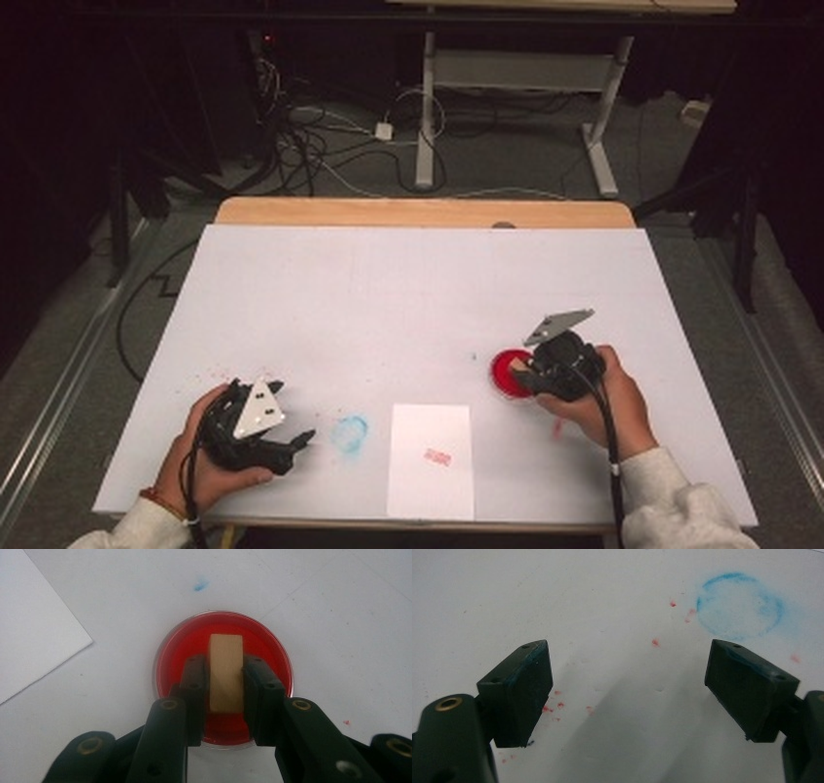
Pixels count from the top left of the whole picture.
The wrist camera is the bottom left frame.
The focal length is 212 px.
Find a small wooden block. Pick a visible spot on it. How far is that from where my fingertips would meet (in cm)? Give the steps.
Where the fingertips would meet: pixel (222, 678), depth ≈ 11.2 cm
Small wooden block: pixel (225, 670), depth ≈ 8.9 cm
Ahead = object depth - fingertip depth = 8.9 - 11.2 = -2.3 cm
Right of the fingertips ≈ 0.0 cm
Down from the fingertips ≈ -0.5 cm
Total distance = sqrt(ahead^2 + right^2 + down^2) = sqrt((-2.3)^2 + 0.0^2 + (-0.5)^2) = 2.4 cm
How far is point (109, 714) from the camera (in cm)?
12.0
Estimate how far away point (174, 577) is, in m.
0.149
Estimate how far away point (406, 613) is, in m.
0.157
